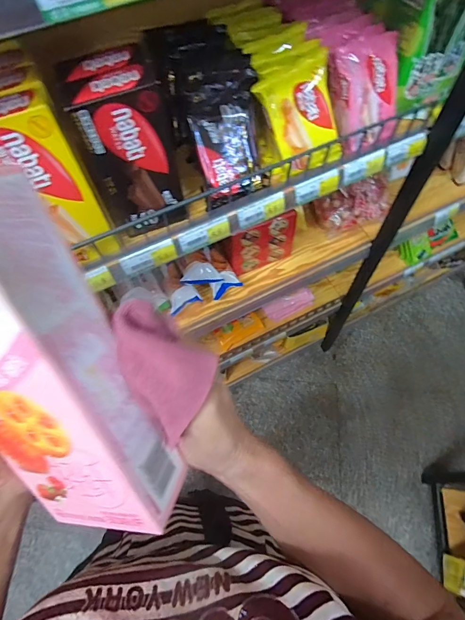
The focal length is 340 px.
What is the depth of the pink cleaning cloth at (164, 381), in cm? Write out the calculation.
Opposite edges: (112, 320), (207, 397)
Real span ≈ 7.3 cm
Span in pixels = √((207 − 112)² + (397 − 320)²) = 122 px
Distance from the camera = focal length × real span ÷ span in pixels = 340 × 7.3 ÷ 122 = 20.3 cm
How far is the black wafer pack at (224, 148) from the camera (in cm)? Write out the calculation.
Opposite edges: (215, 92), (240, 197)
Real span ≈ 15.3 cm
Span in pixels = √((240 − 215)² + (197 − 92)²) = 108 px
Distance from the camera = focal length × real span ÷ span in pixels = 340 × 15.3 ÷ 108 = 48.2 cm
